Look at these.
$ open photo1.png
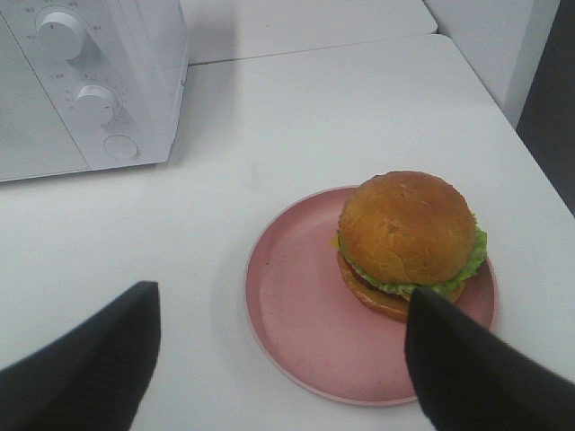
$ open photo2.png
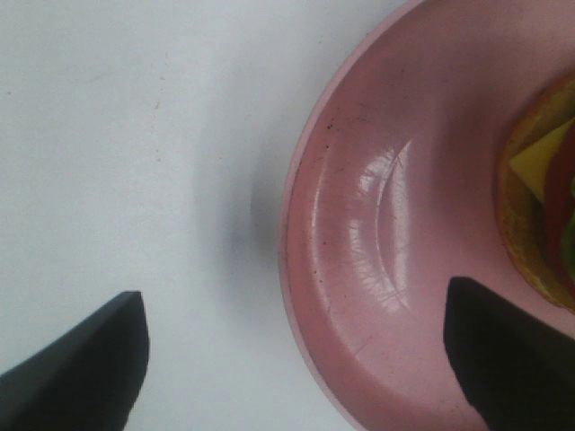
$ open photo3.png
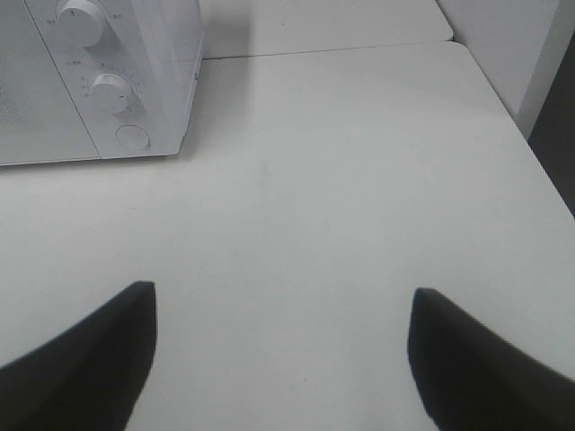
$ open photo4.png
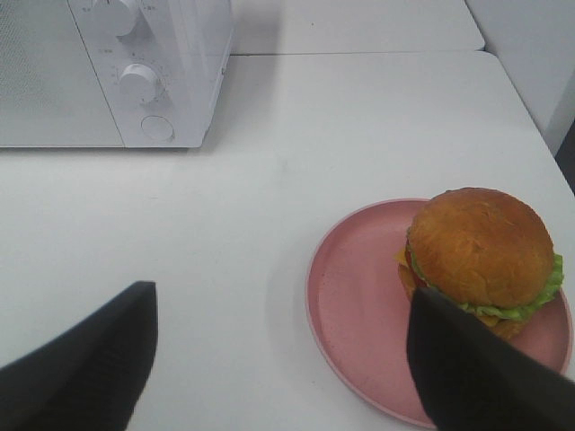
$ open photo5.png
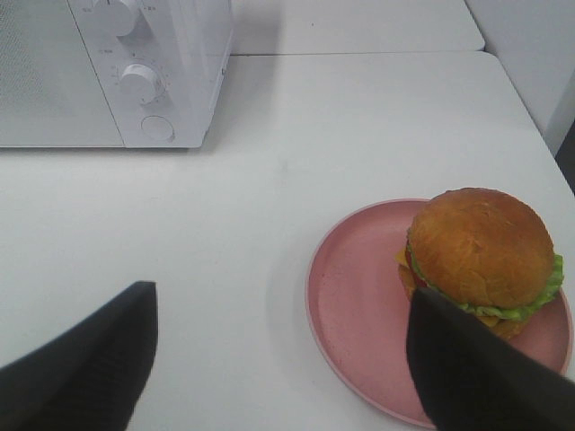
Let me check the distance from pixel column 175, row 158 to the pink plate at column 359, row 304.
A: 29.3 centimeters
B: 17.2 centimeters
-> A
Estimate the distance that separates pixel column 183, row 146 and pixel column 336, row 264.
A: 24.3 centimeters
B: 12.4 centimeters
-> A
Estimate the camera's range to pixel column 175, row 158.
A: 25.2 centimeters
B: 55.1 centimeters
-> B
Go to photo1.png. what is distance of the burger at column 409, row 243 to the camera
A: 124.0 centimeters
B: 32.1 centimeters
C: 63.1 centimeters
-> B
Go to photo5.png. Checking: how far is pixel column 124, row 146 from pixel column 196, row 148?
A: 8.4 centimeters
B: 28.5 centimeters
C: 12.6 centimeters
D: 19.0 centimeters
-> A
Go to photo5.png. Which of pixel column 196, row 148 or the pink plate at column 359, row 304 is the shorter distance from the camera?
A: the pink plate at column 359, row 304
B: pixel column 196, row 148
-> A
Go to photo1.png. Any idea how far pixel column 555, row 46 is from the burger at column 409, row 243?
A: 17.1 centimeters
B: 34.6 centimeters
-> B
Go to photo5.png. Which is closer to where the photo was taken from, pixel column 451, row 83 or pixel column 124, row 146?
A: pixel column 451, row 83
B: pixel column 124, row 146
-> B
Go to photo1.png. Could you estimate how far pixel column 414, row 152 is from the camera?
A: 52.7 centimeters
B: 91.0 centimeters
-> A
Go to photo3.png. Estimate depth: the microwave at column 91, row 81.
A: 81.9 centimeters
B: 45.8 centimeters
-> B
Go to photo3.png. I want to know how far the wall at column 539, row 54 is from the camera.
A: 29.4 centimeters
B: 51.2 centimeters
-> B
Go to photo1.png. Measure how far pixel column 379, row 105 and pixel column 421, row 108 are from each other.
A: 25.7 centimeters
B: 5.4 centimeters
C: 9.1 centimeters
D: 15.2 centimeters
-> B
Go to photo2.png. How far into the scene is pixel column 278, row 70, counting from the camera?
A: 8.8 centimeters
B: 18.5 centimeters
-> B
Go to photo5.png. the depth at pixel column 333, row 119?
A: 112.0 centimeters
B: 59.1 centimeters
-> B
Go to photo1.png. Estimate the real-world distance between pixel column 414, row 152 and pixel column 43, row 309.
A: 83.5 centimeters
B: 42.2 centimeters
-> B
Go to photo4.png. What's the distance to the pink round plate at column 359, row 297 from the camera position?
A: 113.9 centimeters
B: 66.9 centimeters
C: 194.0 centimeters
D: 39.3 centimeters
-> D
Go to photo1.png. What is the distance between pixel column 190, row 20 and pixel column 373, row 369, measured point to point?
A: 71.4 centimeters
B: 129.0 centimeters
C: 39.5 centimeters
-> A
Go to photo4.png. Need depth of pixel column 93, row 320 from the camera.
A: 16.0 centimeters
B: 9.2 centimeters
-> B
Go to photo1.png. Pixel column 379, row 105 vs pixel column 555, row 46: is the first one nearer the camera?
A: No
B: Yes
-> A
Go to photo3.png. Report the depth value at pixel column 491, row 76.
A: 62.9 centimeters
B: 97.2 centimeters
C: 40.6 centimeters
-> A
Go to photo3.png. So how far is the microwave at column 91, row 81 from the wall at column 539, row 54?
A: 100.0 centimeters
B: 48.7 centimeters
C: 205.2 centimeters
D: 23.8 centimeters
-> B
